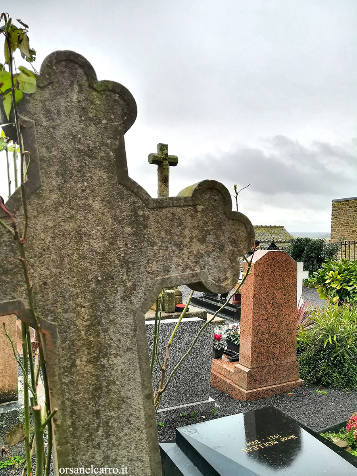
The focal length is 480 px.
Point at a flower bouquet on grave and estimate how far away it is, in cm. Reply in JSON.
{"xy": [233, 336], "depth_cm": 414.1}
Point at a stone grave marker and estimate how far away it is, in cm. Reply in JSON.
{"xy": [263, 333], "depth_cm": 345.0}
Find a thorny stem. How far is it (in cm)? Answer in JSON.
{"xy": [200, 332], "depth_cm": 173.5}
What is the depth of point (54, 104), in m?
1.572
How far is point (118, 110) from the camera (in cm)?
162.8
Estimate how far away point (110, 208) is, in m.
1.624
